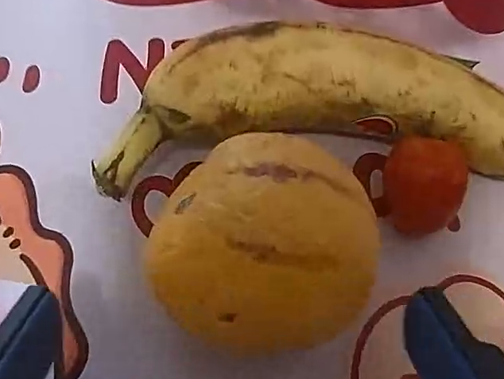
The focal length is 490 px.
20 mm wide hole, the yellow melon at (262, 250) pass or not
No

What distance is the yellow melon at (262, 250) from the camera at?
The depth is 9.2 cm.

